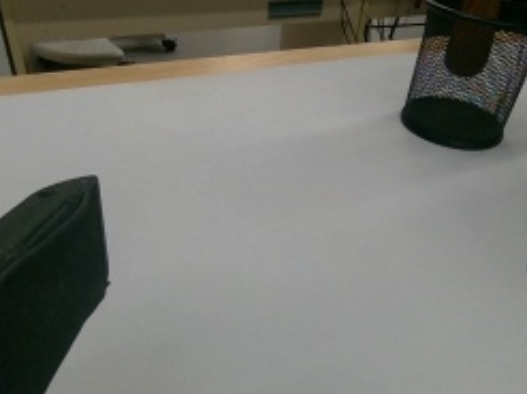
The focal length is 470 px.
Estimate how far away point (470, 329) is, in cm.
21.4
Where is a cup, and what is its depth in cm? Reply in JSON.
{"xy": [457, 109], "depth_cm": 34.6}
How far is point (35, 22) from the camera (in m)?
1.278
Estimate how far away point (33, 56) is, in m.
1.307
